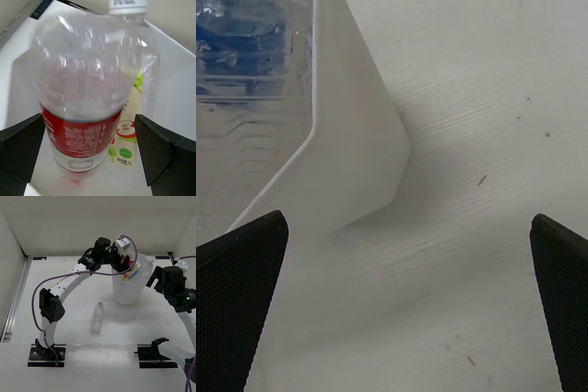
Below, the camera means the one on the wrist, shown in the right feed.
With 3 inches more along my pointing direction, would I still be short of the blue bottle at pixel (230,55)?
yes
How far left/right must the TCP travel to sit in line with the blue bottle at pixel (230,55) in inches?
4.8 inches to the left.
